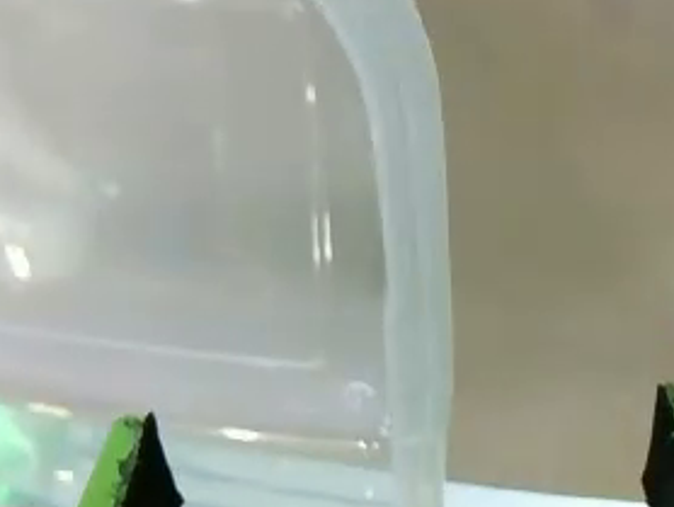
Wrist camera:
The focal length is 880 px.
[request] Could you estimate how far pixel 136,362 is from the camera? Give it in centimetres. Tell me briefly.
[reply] The depth of pixel 136,362 is 28.4 centimeters.
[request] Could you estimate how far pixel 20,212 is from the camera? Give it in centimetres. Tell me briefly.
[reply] The depth of pixel 20,212 is 26.4 centimeters.
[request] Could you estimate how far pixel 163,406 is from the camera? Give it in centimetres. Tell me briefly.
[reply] The depth of pixel 163,406 is 29.1 centimeters.
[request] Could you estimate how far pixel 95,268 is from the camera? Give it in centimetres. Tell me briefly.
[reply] The depth of pixel 95,268 is 26.7 centimeters.
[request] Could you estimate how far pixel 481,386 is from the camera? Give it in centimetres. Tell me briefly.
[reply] The depth of pixel 481,386 is 25.2 centimeters.
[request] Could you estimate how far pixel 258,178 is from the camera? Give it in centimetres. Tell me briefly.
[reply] The depth of pixel 258,178 is 23.5 centimeters.
